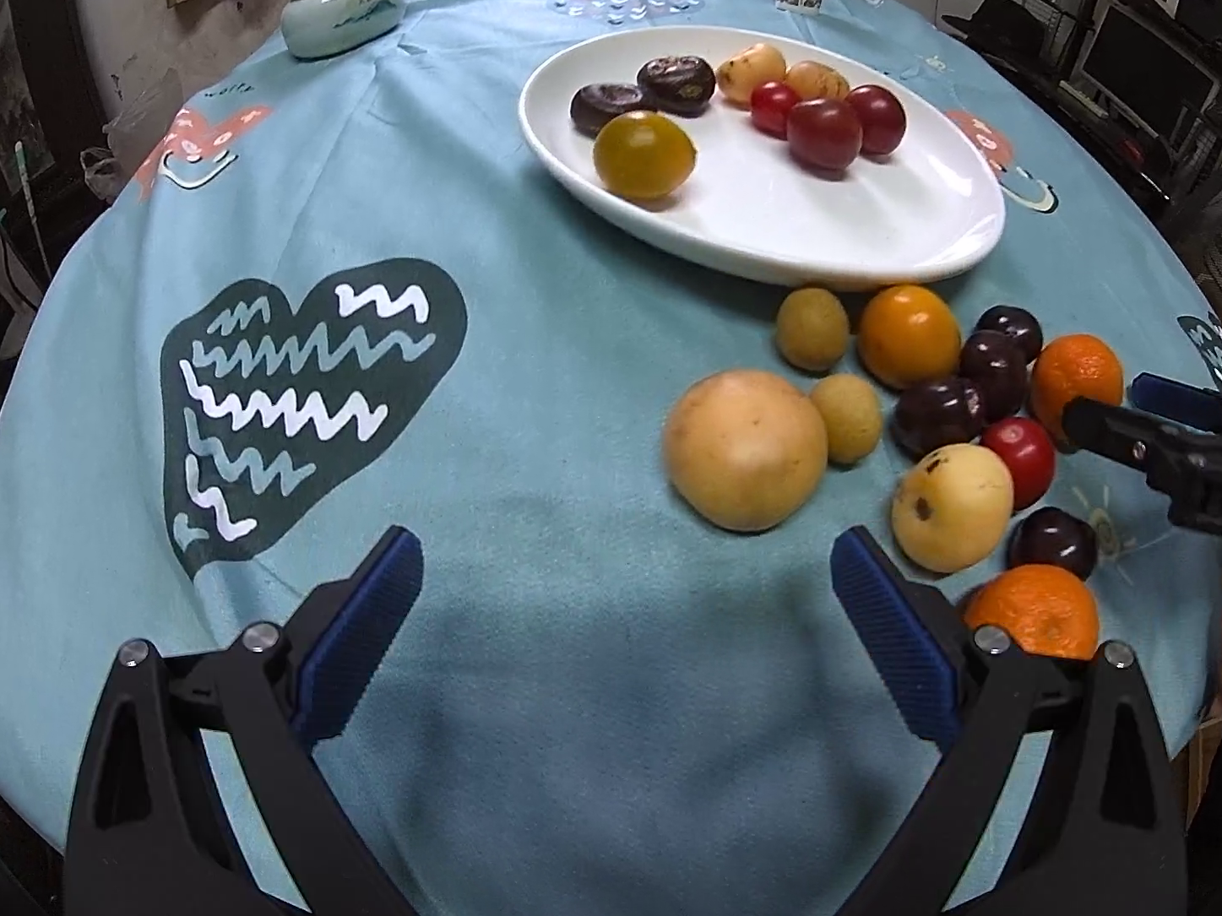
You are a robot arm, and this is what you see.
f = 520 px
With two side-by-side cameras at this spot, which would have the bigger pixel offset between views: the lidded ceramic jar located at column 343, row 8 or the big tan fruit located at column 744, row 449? the big tan fruit
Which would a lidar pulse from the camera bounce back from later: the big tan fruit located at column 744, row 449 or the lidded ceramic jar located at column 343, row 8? the lidded ceramic jar
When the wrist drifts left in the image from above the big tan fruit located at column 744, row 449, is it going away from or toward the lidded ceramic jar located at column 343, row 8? toward
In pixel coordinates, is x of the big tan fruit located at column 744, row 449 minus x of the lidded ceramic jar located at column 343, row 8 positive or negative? positive
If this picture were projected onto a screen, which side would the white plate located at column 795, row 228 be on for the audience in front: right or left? right
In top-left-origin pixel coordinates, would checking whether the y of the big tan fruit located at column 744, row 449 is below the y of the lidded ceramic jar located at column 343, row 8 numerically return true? no
